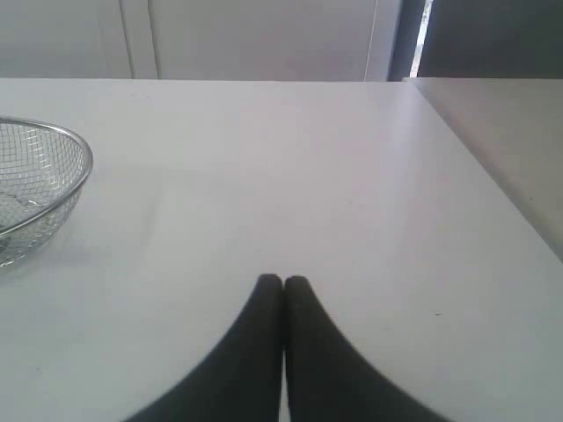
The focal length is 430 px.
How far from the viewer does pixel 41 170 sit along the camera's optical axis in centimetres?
42.4

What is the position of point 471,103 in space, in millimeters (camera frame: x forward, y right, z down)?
(685, 299, -139)

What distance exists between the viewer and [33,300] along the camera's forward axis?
0.328 metres

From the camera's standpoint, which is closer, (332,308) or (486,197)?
(332,308)

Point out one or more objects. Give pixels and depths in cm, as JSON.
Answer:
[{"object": "basket", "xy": [77, 183], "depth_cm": 33.6}]

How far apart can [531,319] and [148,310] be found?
0.287 metres

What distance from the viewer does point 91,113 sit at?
0.596 meters

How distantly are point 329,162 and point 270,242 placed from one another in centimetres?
16.0

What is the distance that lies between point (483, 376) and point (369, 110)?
424 mm

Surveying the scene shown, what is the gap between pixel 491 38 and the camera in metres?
0.921

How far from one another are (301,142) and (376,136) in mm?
101

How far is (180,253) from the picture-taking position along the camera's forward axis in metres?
0.374

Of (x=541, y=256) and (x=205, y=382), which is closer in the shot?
(x=205, y=382)

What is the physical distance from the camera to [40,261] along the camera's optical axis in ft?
1.185

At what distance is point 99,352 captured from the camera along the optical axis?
11.57 inches

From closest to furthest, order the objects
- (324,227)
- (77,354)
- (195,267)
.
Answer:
(77,354), (195,267), (324,227)

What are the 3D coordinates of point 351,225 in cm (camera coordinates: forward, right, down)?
(41.4, 6.8, 3.2)

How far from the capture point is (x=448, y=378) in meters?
0.286
